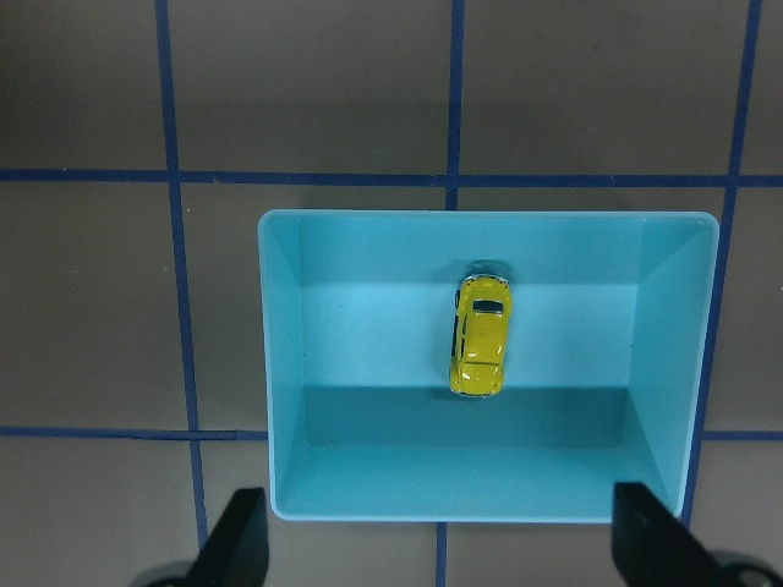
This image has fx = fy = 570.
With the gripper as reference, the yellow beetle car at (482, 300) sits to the right.
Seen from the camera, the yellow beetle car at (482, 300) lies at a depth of 478 millimetres.
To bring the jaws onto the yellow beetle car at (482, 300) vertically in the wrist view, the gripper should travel 23 millimetres up.
